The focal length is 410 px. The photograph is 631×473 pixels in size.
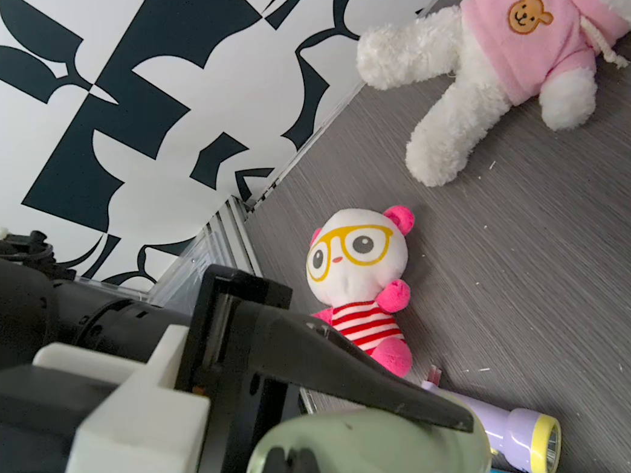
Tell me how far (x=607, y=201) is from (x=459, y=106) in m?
0.16

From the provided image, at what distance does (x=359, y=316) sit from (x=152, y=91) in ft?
1.36

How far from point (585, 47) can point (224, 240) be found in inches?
22.31

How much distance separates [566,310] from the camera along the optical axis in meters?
0.38

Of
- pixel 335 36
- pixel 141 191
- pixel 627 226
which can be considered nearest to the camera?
pixel 627 226

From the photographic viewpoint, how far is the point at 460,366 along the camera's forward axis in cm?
42.1

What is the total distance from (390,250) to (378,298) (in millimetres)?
50

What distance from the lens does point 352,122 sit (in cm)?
61.5

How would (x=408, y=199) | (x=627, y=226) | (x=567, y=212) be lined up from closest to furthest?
(x=627, y=226)
(x=567, y=212)
(x=408, y=199)

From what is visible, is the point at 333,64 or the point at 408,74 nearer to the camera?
the point at 408,74

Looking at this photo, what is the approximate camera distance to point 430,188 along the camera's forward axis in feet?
1.64

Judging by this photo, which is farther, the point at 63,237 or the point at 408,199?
the point at 63,237

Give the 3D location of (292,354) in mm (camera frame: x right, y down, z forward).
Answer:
(-8, 38, 139)

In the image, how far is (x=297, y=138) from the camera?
726 millimetres

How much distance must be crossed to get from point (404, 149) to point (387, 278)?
0.18 metres

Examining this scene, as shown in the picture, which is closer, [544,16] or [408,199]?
[544,16]

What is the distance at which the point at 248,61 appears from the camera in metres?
0.60

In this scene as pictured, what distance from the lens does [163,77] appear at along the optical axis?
1.856 ft

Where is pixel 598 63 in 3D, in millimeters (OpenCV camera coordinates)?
(282, -161, 417)

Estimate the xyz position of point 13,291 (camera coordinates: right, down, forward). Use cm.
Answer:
(-11.5, 1.9, 15.0)

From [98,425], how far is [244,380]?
7.3cm

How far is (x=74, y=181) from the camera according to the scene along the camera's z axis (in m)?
0.61

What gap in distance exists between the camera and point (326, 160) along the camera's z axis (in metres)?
0.63
